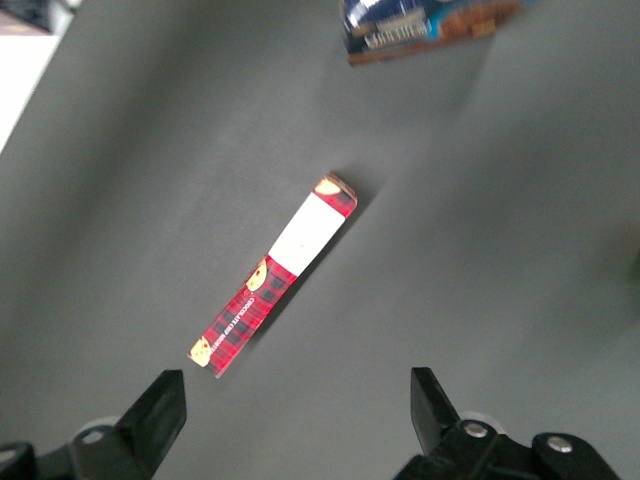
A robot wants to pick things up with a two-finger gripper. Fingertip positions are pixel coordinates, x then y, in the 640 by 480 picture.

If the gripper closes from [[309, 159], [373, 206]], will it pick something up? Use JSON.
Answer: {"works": false, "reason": "off_balance"}

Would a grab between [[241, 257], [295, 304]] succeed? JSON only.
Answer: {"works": true}

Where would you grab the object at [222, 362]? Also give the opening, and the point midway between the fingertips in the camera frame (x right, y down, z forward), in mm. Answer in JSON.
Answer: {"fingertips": [[250, 257], [295, 292]], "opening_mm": 59, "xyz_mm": [-51, 31, 395]}

